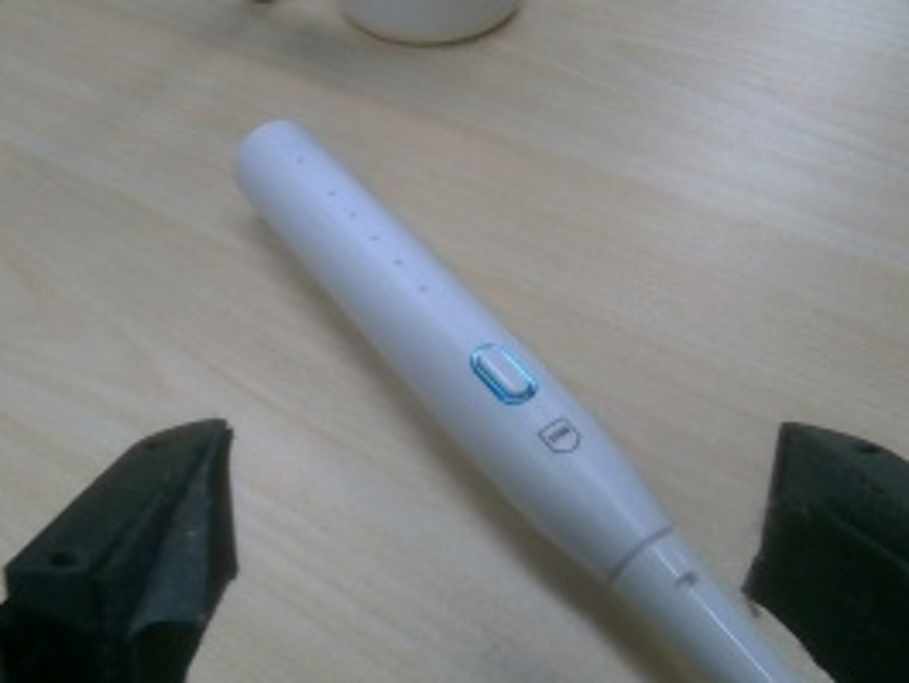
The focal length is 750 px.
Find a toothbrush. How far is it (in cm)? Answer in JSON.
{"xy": [536, 444], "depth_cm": 14.6}
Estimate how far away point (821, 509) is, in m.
0.085
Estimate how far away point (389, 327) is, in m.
0.170
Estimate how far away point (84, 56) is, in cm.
27.2
